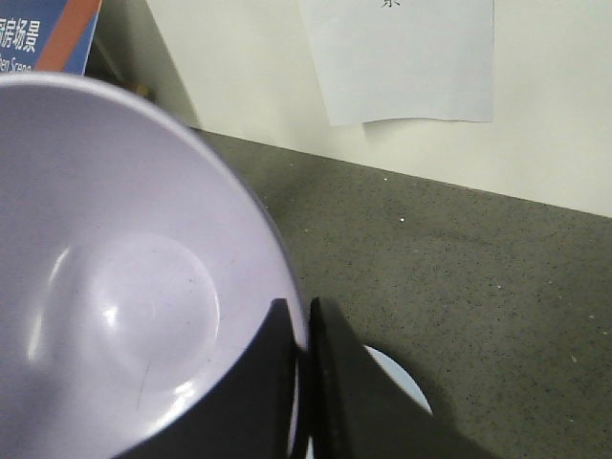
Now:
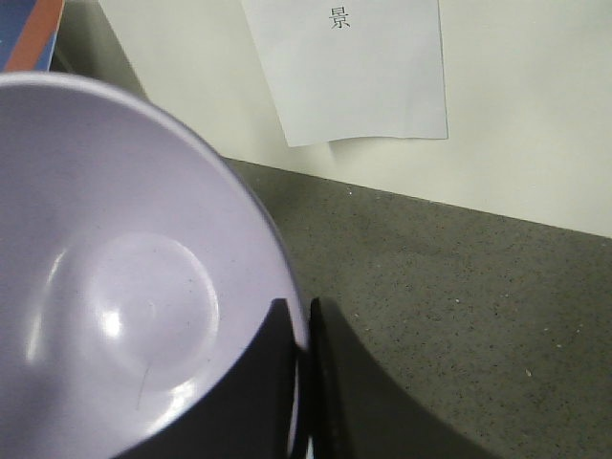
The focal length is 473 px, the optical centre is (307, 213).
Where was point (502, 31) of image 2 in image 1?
[559, 11]
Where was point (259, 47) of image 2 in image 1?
[304, 27]
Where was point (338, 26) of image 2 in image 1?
[388, 5]
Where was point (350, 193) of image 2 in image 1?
[385, 179]
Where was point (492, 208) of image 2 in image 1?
[535, 196]
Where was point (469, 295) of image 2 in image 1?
[511, 282]
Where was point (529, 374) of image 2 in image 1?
[575, 360]
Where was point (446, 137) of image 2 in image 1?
[490, 120]
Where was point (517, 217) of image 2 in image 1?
[560, 205]
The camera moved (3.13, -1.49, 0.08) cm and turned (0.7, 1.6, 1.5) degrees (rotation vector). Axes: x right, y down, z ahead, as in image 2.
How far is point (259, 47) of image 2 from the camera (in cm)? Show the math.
Match in image 1: (304, 27)
Lens distortion: small
With the camera's turn undone = (304, 27) rotated by (-0.7, -1.6, -1.5) degrees = (286, 34)
Shift in x = 286 - 259 = 27 px
Pixels from centre = 286 - 307 = -21 px
Depth = (focal length * move right - pixels from centre * move ahead) / shift = (473 * 3.13 - (-21) * 0.08) / 27 = (1480.49 - (-1.68)) / 27 = 1482.17 / 27 = 54.9 cm
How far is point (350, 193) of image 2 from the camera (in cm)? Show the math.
Match in image 1: (385, 179)
Lens distortion: small
With the camera's turn undone = (385, 179) rotated by (-0.7, -1.6, -1.5) degrees = (371, 183)
Shift in x = 371 - 350 = 21 px
Pixels from centre = 371 - 307 = 64 px
Depth = (focal length * move right - pixels from centre * move ahead) / shift = (473 * 3.13 - 64 * 0.08) / 21 = (1480.49 - 5.12) / 21 = 1475.37 / 21 = 70.3 cm
